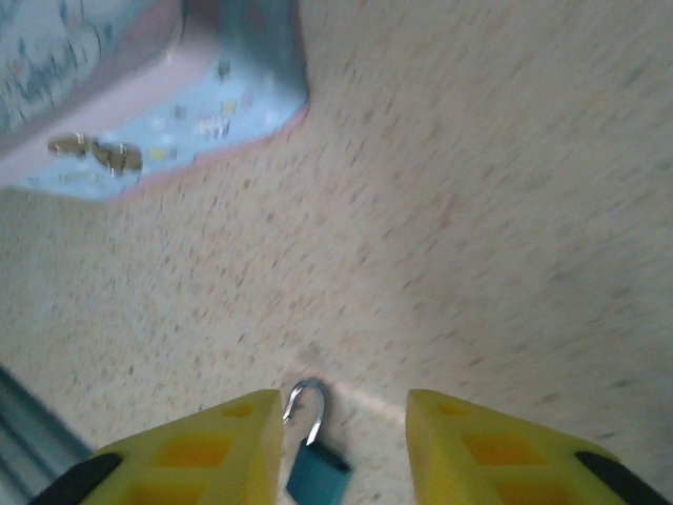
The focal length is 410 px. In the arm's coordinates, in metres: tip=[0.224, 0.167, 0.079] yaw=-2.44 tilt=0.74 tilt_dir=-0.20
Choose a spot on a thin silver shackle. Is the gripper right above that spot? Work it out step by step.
Thin silver shackle: at (299, 404)
Spot straight below the gripper: (437, 363)
Offset right in the picture ≈ -0.064 m
Offset up in the picture ≈ -0.023 m
Picture right, in the arm's axes = (cos(yaw), sin(yaw)) = (cos(-2.44), sin(-2.44)) = (-0.764, -0.645)
Picture up, in the arm's axes = (-sin(yaw), cos(yaw)) = (0.645, -0.764)
Move = offset right · picture right + offset up · picture up = -0.064 · (-0.764, -0.645) + (-0.023) · (0.645, -0.764) = (0.034, 0.059) m
Target = tip + move = (0.224, 0.167) + (0.034, 0.059) = (0.258, 0.226) m
Distance to move = √(0.034² + 0.059²) = 0.068 m
Lined up (within 0.02 m)? 0.068 ≥ 0.02, so no
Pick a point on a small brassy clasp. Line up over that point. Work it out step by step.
Small brassy clasp: at (100, 153)
Spot straight below the gripper: (437, 363)
Offset right in the picture ≈ -0.137 m
Offset up in the picture ≈ 0.091 m
Picture right, in the arm's axes = (cos(yaw), sin(yaw)) = (cos(-2.44), sin(-2.44)) = (-0.764, -0.645)
Picture up, in the arm's axes = (-sin(yaw), cos(yaw)) = (0.645, -0.764)
Move = offset right · picture right + offset up · picture up = -0.137 · (-0.764, -0.645) + 0.091 · (0.645, -0.764) = (0.163, 0.019) m
Target = tip + move = (0.224, 0.167) + (0.163, 0.019) = (0.387, 0.186) m
Distance to move = √(0.163² + 0.019²) = 0.164 m
Lined up before the move (within 0.02 m)? 0.164 ≥ 0.02, so no
